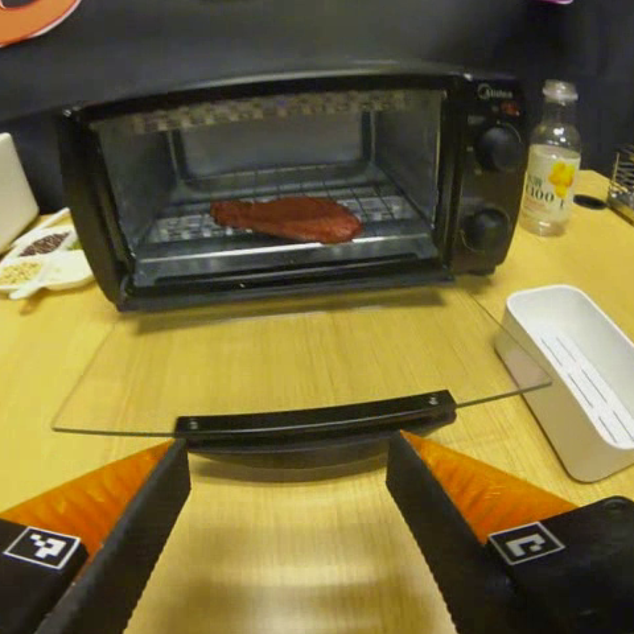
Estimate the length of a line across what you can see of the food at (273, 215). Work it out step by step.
Actual size: about 12.8 cm
Opposite edges: (210, 210), (361, 223)
Size in the image = sqrt((361 - 210)^2 + (223 - 210)^2) = 152 px
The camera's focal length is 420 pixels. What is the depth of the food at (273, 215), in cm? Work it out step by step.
Distance from the camera = focal length * actual size / size in the image = 420 * 12.8 / 152 = 35.4 cm
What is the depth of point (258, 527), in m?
0.172
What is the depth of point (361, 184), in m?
0.445
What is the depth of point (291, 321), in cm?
32.1
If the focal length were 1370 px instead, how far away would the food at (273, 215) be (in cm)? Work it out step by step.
Distance from the camera = focal length * actual size / size in the image = 1370 * 12.8 / 152 = 115.4 cm
